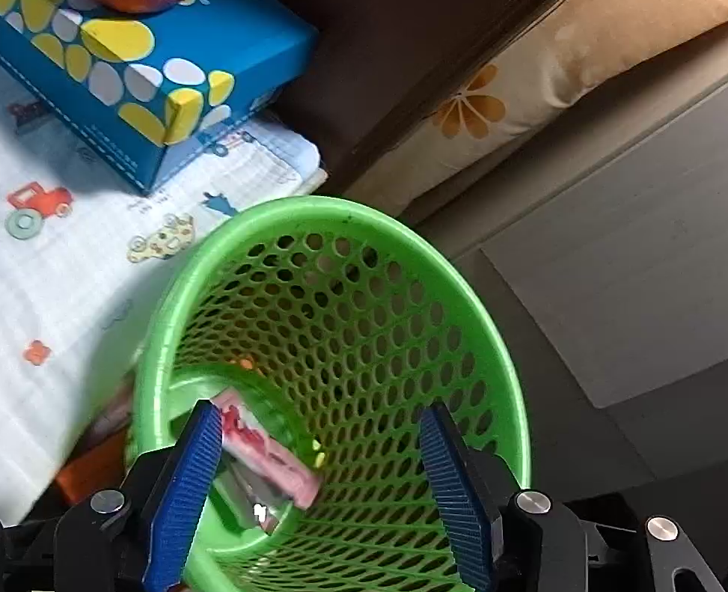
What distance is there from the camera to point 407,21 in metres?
0.277

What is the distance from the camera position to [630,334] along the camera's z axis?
59.5cm

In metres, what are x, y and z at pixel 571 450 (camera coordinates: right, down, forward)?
(0.407, 0.296, 0.798)

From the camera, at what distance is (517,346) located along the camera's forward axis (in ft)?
2.320

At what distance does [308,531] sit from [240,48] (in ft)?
1.321

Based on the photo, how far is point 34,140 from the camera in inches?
8.79

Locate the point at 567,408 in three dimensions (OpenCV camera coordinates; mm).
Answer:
(359, 194, 737)

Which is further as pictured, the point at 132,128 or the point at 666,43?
the point at 666,43

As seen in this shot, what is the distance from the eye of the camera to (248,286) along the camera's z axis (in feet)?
1.007

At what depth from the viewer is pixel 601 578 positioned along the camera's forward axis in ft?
0.221

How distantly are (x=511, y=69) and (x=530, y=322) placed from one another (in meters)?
0.365

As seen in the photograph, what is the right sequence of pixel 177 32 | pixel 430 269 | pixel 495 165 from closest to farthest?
1. pixel 177 32
2. pixel 430 269
3. pixel 495 165

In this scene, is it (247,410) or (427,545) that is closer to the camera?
(427,545)

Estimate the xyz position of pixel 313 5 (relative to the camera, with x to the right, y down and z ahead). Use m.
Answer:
(-0.033, -0.214, 0.290)

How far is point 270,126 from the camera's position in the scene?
13.58 inches

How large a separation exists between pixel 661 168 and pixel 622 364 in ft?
1.024

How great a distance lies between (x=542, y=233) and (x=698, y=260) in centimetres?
22.6

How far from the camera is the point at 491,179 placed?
77.3cm

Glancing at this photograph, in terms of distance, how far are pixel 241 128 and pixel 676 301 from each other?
1.901ft

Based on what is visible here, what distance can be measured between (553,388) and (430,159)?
1.386 feet

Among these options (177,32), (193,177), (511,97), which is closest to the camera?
(177,32)

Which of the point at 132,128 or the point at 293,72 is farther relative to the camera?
the point at 293,72

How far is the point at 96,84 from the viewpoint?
0.641 feet
